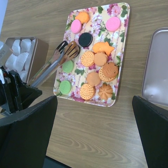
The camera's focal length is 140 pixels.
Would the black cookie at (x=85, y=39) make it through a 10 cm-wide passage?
yep
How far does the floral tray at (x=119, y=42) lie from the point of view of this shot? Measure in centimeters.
38.3 cm
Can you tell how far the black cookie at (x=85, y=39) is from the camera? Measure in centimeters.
42.1 cm
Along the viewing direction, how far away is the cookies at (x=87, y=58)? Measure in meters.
0.405 m
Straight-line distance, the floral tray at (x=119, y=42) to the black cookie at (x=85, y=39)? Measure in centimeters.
10.6 cm
